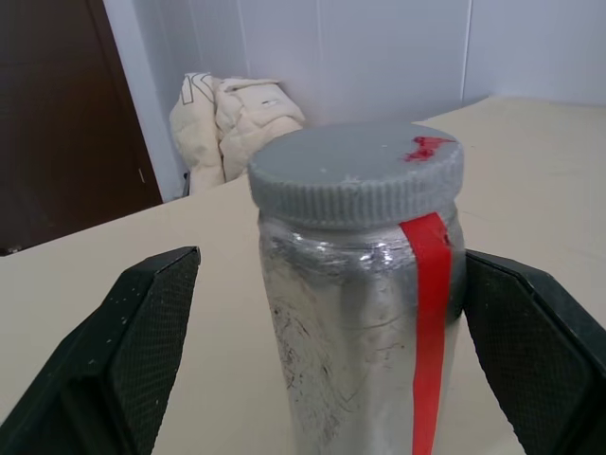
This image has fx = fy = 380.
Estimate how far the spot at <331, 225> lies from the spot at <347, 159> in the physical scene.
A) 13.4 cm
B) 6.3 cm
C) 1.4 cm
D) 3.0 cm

C

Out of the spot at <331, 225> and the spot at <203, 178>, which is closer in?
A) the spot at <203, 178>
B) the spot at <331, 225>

B

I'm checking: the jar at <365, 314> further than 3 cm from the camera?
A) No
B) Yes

B

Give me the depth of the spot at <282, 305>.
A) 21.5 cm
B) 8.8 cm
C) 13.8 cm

B

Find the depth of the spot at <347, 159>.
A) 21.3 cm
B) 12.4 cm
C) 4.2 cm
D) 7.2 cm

D

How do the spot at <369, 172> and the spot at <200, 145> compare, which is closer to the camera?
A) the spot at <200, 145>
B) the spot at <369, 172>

B

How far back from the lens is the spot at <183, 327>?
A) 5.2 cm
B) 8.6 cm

B

